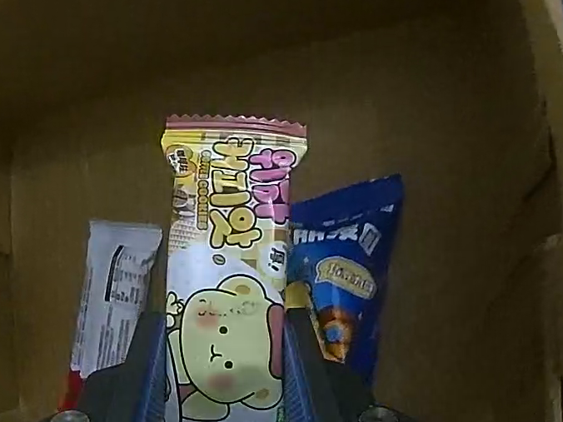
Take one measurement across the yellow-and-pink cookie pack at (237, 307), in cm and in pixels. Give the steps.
Actual size: about 2.7 cm
Opposite edges: (166, 306), (282, 308)
Size in pixels = sqrt((282 - 166)^2 + (308 - 306)^2) = 116 px
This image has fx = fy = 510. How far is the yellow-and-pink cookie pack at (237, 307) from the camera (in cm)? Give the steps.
Distance from the camera = focal length * actual size / size in pixels = 510 * 2.7 / 116 = 11.9 cm
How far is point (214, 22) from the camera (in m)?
0.194
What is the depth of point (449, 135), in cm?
18.0
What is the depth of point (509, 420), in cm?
14.8
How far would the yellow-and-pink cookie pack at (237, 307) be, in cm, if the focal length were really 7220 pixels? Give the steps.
Distance from the camera = focal length * actual size / size in pixels = 7220 * 2.7 / 116 = 168.1 cm
